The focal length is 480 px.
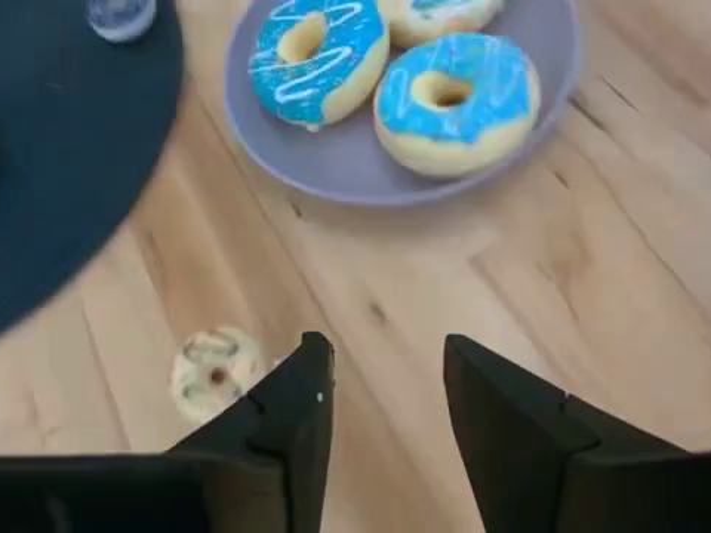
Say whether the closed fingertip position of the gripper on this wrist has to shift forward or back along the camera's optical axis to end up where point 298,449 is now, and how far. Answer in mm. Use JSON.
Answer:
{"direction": "back", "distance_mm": 44}

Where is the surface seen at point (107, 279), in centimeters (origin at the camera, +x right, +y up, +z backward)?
(-14.5, -0.7, -27.8)

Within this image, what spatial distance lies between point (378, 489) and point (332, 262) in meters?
0.112

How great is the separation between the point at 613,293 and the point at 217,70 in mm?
273

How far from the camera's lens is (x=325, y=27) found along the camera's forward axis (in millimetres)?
258

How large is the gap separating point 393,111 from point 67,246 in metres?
0.210

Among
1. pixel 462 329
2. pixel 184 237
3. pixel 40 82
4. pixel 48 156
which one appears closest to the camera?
pixel 462 329

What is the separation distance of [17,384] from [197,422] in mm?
123

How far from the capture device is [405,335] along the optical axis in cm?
23.6

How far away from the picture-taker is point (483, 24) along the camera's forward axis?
0.875ft

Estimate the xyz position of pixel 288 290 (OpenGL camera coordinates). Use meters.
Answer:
(-0.036, -0.013, -0.255)

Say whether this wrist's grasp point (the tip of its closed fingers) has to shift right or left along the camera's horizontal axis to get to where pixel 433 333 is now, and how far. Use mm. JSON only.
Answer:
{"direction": "right", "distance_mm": 30}

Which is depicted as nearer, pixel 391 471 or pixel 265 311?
pixel 391 471

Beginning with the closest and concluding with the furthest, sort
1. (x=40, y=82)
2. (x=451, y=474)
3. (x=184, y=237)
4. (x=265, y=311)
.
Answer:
(x=451, y=474), (x=265, y=311), (x=184, y=237), (x=40, y=82)

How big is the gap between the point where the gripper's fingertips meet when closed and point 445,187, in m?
0.140

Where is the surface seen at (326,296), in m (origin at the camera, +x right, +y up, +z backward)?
(-0.015, -0.016, -0.250)

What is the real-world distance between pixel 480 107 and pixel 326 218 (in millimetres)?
97

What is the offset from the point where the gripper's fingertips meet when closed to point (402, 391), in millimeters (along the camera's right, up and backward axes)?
(14, -39, -118)

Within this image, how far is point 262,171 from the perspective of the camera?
11.20 inches

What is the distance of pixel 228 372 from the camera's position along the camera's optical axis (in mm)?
227

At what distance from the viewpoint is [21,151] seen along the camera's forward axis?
0.322 m

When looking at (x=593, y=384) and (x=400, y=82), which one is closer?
(x=593, y=384)

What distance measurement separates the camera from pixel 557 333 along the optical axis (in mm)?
224

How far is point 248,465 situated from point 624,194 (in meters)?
0.250

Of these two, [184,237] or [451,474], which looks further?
[184,237]

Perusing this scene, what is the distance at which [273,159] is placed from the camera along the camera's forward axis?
0.857ft

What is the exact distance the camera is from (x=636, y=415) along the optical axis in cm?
20.7
